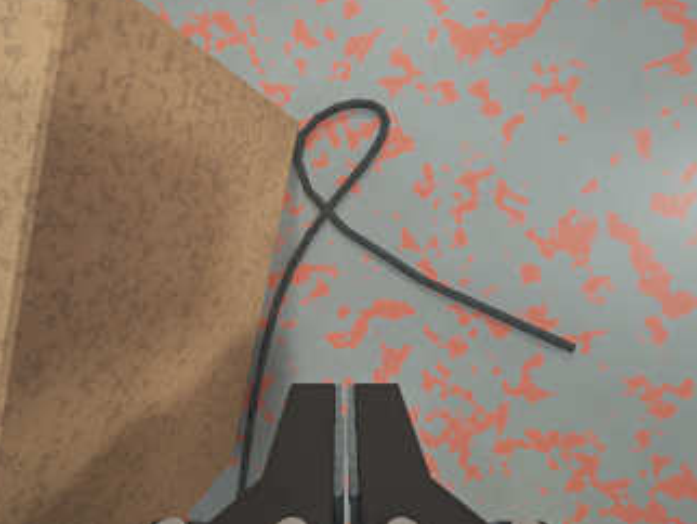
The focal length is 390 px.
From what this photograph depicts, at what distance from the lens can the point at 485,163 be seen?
119 millimetres

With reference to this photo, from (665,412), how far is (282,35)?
0.165m

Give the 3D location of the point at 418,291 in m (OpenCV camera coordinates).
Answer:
(0.022, 0.008, 0.128)

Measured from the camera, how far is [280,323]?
0.139m

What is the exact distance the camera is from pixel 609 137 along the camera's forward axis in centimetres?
11.2

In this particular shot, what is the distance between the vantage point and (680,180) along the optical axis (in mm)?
110

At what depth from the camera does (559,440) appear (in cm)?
12.5

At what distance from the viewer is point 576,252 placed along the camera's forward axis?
0.117 m

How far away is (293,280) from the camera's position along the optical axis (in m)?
0.136

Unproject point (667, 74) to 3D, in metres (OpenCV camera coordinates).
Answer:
(0.088, -0.053, 0.107)

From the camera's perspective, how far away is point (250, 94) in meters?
0.093

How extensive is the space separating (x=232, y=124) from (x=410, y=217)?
6.3cm

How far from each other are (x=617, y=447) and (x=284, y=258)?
0.378 ft

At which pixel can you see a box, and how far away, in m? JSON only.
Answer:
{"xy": [1, 284], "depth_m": 0.050}
